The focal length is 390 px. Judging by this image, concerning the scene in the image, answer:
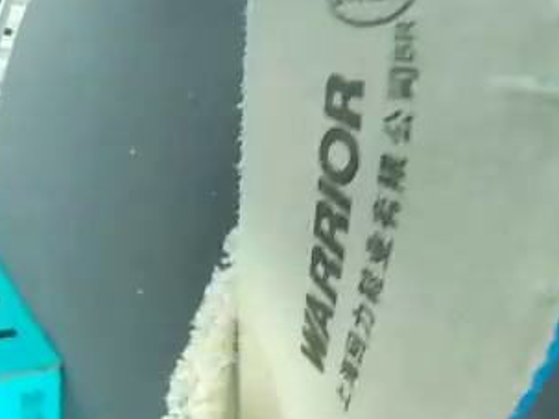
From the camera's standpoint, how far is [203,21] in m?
0.19

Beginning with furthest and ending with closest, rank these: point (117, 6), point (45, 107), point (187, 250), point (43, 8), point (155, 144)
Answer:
point (43, 8) → point (45, 107) → point (117, 6) → point (155, 144) → point (187, 250)

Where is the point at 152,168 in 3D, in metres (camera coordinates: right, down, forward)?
(-0.068, -0.024, 0.205)

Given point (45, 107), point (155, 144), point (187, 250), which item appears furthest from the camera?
point (45, 107)

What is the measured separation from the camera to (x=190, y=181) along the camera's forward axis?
0.19 meters

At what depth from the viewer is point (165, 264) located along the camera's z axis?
0.635ft

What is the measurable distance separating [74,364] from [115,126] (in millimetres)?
185

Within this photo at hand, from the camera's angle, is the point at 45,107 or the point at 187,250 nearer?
the point at 187,250

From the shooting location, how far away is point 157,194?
0.20m

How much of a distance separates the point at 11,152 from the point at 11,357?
0.837 feet

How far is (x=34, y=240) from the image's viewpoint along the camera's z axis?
0.32m

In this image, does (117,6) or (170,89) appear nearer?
(170,89)

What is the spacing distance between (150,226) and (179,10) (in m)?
0.13

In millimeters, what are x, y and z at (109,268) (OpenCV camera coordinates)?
(-106, 34, 226)

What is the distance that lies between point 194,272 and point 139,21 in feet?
0.57

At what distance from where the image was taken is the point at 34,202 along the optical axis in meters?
0.32

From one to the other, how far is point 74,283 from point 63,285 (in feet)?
0.07

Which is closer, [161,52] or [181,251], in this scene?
[181,251]

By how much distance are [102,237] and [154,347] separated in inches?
3.31

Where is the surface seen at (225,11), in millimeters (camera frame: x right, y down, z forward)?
(-23, -103, 181)

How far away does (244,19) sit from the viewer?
0.570 feet

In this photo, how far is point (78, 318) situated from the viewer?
25.3cm

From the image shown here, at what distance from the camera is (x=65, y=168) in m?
0.28
